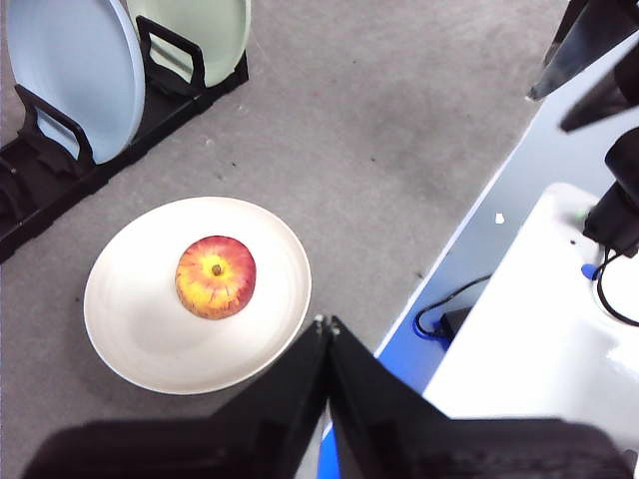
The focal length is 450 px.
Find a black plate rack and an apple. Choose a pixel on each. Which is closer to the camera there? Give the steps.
Black plate rack: at (43, 180), depth ≈ 48.8 cm
Apple: at (216, 271), depth ≈ 39.8 cm
Depths: 39.8 < 48.8
Closer to the camera: apple
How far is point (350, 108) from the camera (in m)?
0.589
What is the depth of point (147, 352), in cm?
40.4
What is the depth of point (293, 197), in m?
0.508
